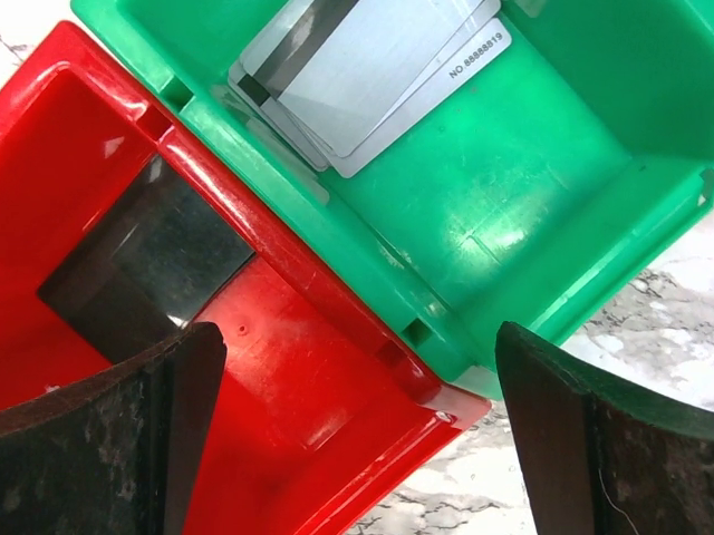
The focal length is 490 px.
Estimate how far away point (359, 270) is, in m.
0.13
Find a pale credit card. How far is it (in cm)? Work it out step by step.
Pixel: (491, 39)
Edges: (336, 168), (506, 29)
Span in the image = √((506 - 336)² + (168 - 29)²) = 220 px
Physical span ≈ 8.6 cm
Distance = focal length × physical span / span in the image = 490 × 8.6 / 220 = 19.2 cm
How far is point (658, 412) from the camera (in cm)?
7.7
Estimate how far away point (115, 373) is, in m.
0.10
